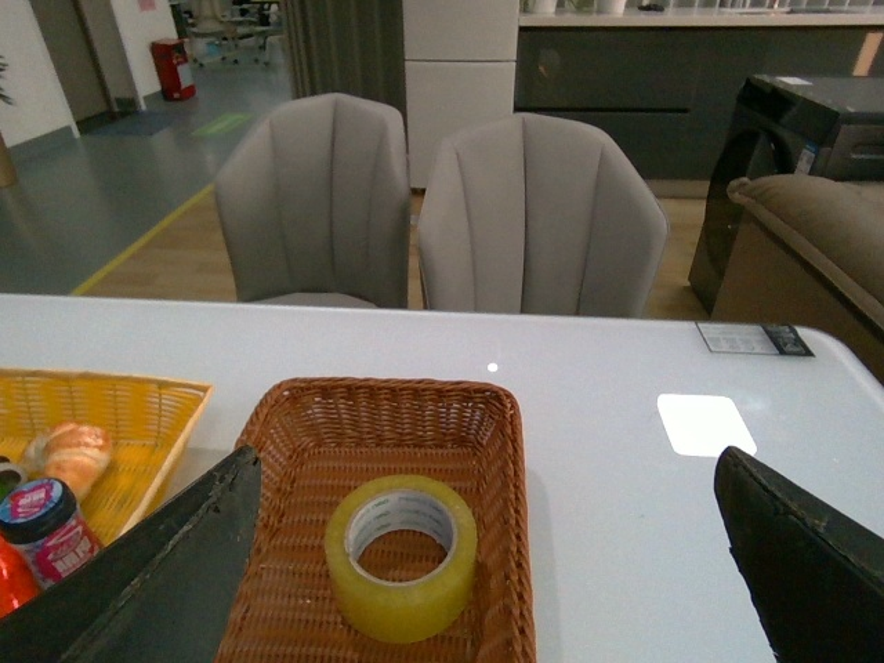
the tape at <402, 557> offset from the gripper tips along pointing direction (centimeters) = 22.7
side offset from the fingertips to the tape at <402, 557> (centimeters) = left 4.2
the tape at <402, 557> vertical misalignment, end effector frame (centimeters) = down 31.5
